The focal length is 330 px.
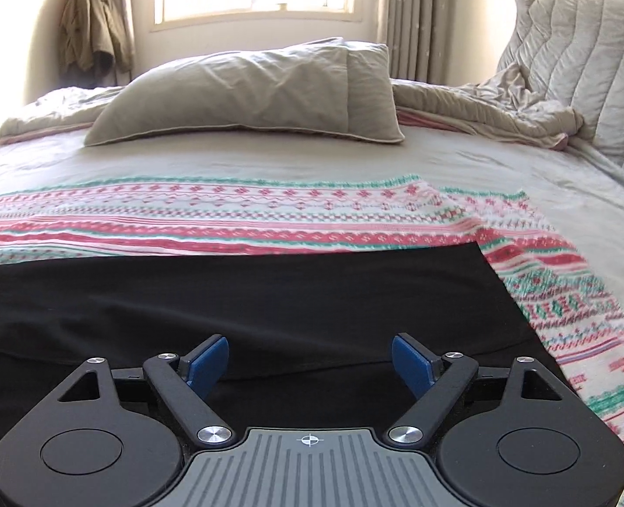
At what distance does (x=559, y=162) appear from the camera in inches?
22.50

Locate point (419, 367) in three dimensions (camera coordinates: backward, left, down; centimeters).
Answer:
(-9.9, -3.6, 3.8)

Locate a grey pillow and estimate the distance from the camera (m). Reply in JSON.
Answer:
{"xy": [245, 94], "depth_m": 0.520}

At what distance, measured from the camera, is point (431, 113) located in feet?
2.323

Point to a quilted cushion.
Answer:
(594, 63)

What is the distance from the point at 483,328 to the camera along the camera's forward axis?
0.622 ft

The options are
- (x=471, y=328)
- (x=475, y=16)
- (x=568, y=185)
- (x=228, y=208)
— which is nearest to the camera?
(x=471, y=328)

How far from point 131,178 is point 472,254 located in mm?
411

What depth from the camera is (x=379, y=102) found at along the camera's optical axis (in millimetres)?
537

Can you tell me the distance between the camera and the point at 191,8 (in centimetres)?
165.7

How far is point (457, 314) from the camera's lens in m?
0.201

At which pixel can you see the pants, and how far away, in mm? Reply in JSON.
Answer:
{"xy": [266, 300], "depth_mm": 205}

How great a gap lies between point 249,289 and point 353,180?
22.4 cm

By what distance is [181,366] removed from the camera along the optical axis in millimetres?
94

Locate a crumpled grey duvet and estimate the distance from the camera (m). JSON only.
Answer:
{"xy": [485, 111], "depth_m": 0.698}

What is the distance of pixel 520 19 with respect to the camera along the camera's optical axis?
2.892 feet

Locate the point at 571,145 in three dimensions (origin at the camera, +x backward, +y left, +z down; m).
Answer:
(-0.659, -0.727, -0.308)

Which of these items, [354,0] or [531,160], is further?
[354,0]

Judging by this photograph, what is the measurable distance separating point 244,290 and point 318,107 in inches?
16.22

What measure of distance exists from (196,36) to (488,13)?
1.817m

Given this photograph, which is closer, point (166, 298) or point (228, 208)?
point (166, 298)
